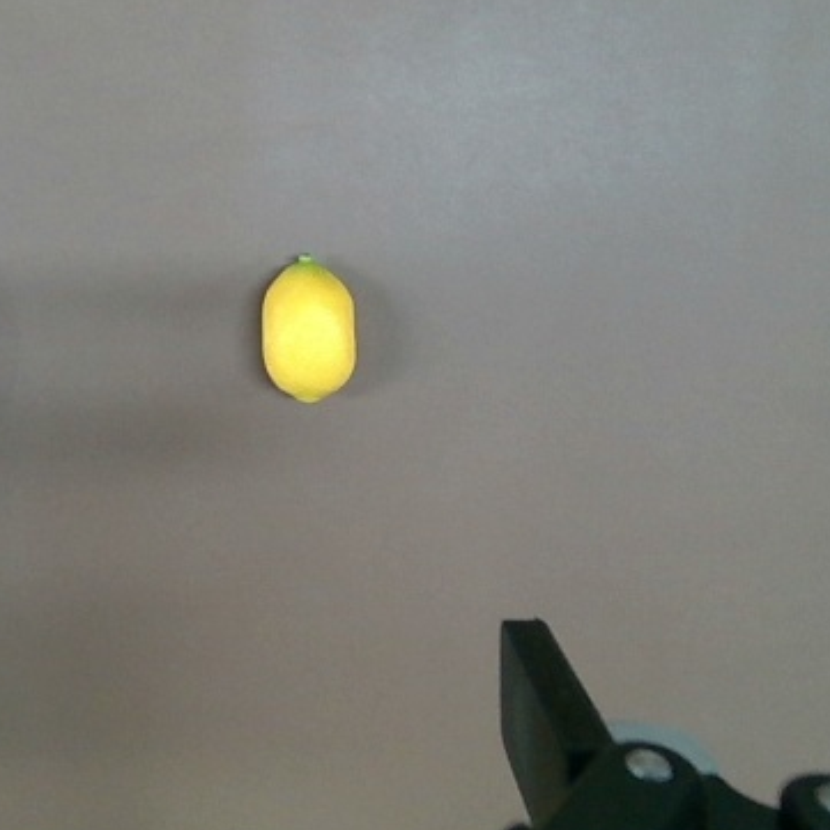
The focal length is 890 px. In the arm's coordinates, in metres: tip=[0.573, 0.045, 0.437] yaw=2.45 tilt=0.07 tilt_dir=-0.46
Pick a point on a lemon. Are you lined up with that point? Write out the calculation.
Lemon: at (306, 302)
Where the gripper would land: (316, 329)
Offset right in the picture ≈ -0.006 m
Offset up in the picture ≈ 0.016 m
Picture right, in the arm's axes = (cos(yaw), sin(yaw)) = (cos(2.45), sin(2.45)) = (-0.770, 0.638)
Picture up, in the arm's axes = (-sin(yaw), cos(yaw)) = (-0.638, -0.770)
Move = offset right × picture right + offset up × picture up = -0.006 × (-0.770, 0.638) + 0.016 × (-0.638, -0.770) = (-0.006, -0.016) m
Goal = tip + move = (0.573, 0.045) + (-0.006, -0.016) = (0.567, 0.029) m
Distance to move = √((-0.006)² + (-0.016)²) = 0.017 m
Lined up (within 0.02 m)? 0.017 < 0.02, so yes
